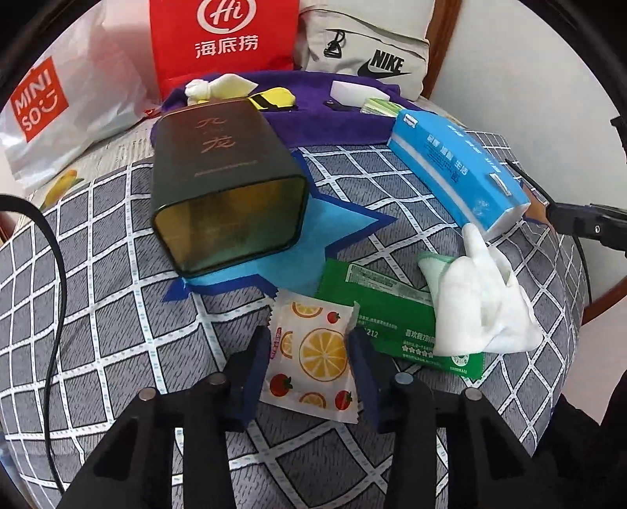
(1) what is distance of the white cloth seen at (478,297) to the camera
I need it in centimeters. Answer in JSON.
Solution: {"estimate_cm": 11.4}
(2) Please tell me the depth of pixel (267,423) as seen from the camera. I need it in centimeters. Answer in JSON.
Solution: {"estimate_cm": 9.9}
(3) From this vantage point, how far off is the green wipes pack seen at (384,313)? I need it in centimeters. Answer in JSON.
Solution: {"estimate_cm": 13.6}
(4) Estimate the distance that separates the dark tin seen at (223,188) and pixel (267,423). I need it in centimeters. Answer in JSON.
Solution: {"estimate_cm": 11.1}
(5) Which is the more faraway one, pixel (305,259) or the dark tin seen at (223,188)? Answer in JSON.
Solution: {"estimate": "pixel (305,259)"}
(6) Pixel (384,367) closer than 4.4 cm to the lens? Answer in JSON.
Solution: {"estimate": false}
